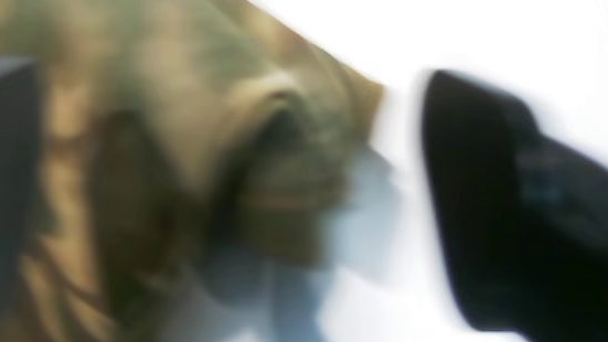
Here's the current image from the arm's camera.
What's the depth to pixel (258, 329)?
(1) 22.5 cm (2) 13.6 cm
(1) 22.5 cm
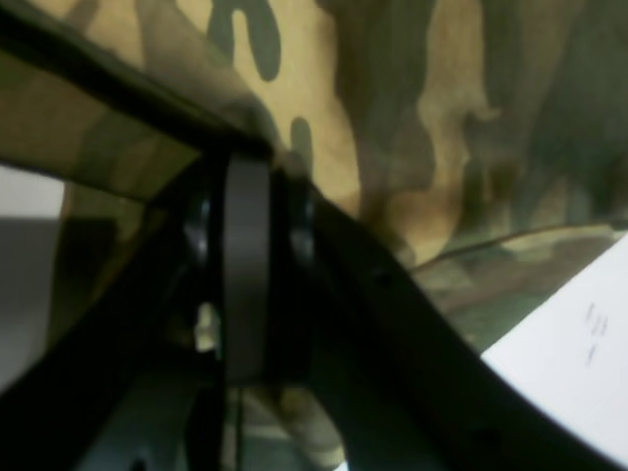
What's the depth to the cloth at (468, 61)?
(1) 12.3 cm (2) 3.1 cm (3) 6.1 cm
(1) 12.3 cm
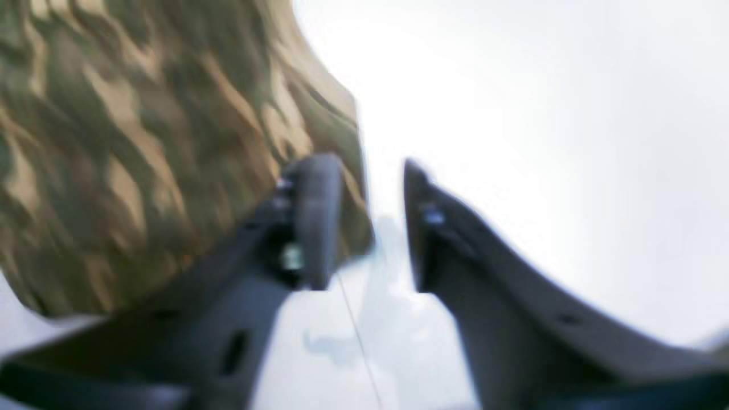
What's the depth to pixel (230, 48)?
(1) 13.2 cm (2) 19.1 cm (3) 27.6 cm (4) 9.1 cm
(2) 19.1 cm
